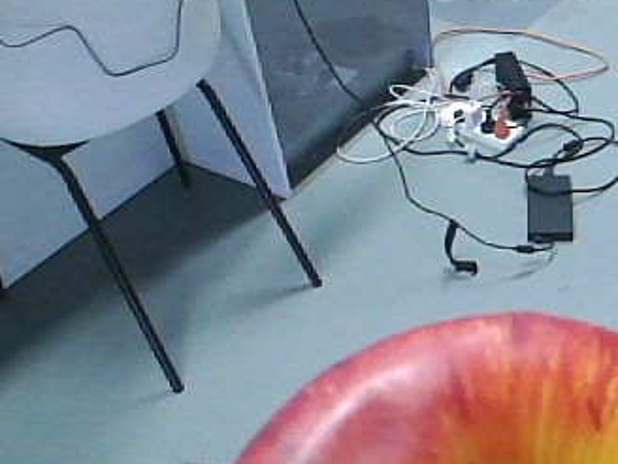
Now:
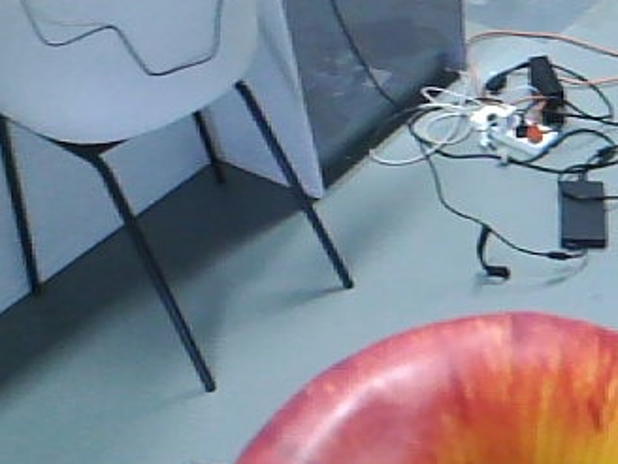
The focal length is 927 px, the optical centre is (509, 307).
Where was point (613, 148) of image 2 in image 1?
[579, 142]
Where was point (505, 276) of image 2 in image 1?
[474, 270]
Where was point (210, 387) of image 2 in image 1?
[177, 388]
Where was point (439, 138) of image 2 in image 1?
[407, 135]
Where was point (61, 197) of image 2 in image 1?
[24, 200]
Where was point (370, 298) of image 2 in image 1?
[339, 296]
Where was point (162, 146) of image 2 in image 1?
[126, 147]
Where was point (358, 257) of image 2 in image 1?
[327, 255]
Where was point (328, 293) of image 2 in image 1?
[297, 292]
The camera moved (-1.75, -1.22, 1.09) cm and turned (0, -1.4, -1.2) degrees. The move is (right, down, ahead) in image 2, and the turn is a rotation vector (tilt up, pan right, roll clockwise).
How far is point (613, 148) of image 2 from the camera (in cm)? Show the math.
Same point in image 1: (579, 142)
Lens distortion: small
Corrected for the turn = (579, 142) rotated by (0, 1.4, 1.2) degrees = (605, 143)
Disparity in x = 605 - 613 = -8 px, too small to triangulate
Depth by eye ~ 220.8 cm
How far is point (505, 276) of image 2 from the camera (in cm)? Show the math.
Same point in image 1: (474, 270)
Lens distortion: small
Corrected for the turn = (474, 270) rotated by (0, 1.4, 1.2) degrees = (497, 270)
Disparity in x = 497 - 505 = -8 px, too small to triangulate
Depth by eye ~ 189.8 cm
